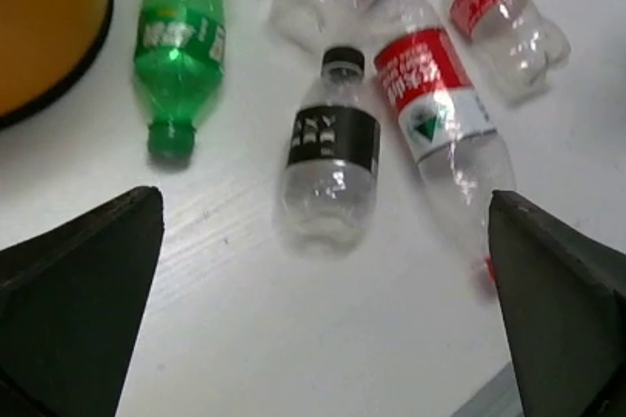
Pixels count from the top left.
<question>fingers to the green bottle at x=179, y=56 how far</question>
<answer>272 mm</answer>
